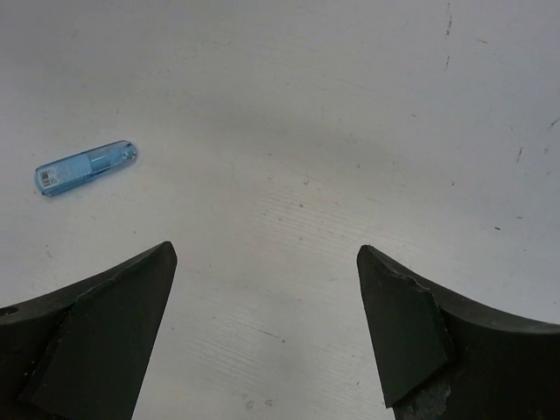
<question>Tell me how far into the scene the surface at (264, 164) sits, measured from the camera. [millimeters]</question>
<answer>about 296 mm</answer>
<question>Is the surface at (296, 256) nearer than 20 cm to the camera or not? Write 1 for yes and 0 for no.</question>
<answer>0</answer>
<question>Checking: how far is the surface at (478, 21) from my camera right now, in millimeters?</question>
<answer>about 313 mm</answer>
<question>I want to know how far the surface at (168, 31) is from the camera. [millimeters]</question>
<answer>about 316 mm</answer>
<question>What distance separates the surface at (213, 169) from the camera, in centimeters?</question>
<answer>about 29.6 cm</answer>
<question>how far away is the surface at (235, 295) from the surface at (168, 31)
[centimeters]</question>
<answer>about 24.9 cm</answer>
